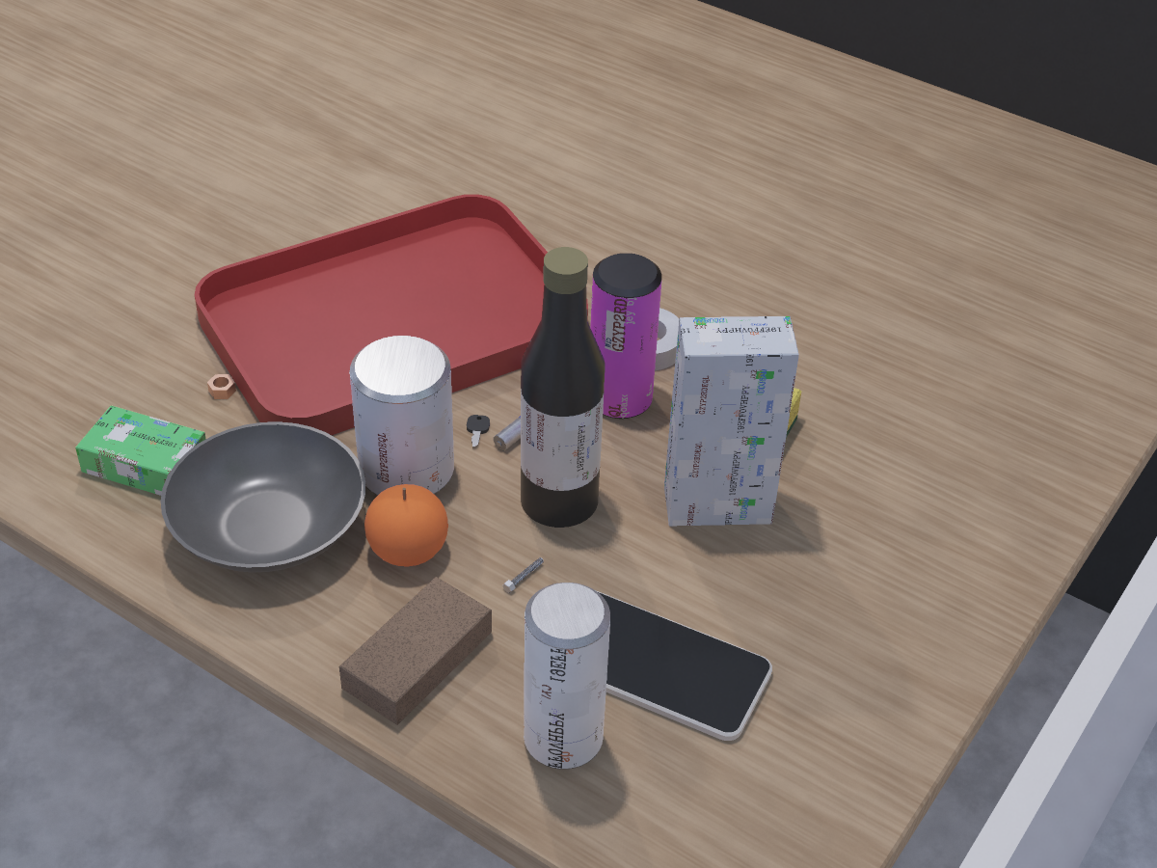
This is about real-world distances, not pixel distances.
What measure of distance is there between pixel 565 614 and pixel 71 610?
3.663ft

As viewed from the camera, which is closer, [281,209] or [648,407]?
[648,407]

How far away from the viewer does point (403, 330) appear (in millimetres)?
1403

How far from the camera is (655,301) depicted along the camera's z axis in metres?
1.260

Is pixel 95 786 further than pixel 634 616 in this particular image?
Yes

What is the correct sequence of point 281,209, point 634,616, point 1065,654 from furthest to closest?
point 1065,654
point 281,209
point 634,616

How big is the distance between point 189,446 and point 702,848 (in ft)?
1.642

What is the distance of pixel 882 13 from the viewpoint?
169.9 centimetres

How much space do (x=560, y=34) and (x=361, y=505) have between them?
2.464 ft

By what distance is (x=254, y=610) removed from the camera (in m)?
1.181

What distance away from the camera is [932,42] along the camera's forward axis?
1.685 meters

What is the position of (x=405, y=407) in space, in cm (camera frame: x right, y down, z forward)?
(-12.5, -1.9, 119.0)

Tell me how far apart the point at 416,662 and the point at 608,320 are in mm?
312

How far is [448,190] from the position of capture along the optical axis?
155.6 centimetres

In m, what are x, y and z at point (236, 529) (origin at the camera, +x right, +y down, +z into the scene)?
(-0.255, 0.072, 1.231)

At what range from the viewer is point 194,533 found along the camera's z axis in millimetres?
1214

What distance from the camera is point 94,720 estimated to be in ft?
6.035
